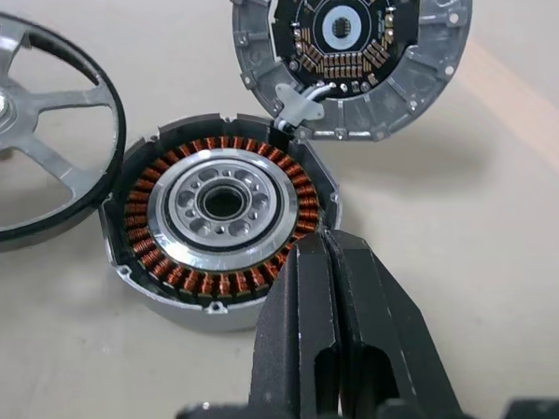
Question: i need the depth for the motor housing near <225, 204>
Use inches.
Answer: Roughly 5.7 inches.

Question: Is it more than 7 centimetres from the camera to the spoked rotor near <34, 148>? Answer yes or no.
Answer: Yes.

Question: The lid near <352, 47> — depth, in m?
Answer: Maybe 0.141 metres.

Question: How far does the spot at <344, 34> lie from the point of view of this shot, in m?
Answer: 0.140 metres.

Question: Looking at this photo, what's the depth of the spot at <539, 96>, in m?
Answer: I'd say 0.230 metres.

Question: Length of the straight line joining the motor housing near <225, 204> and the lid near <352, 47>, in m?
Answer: Straight line: 0.079 metres.

